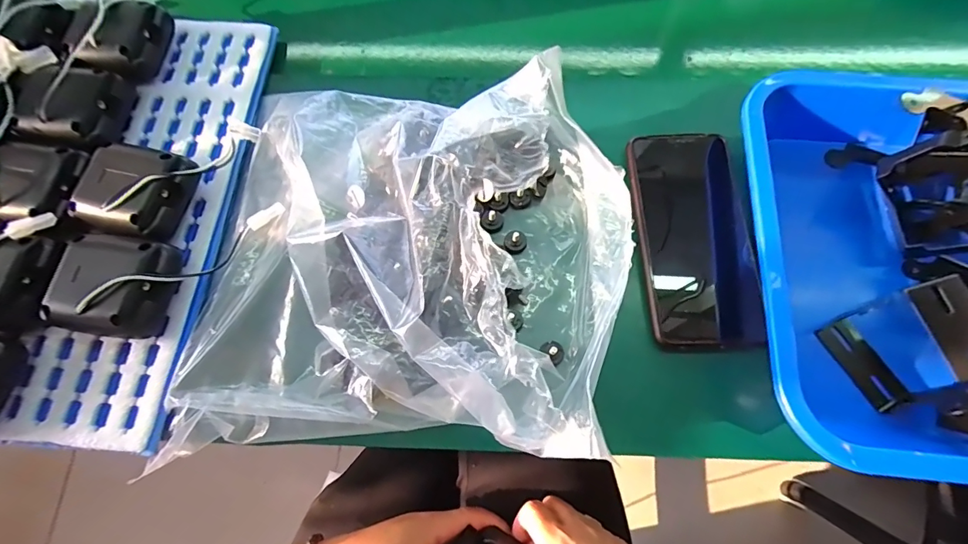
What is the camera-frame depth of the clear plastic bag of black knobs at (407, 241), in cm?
27.9
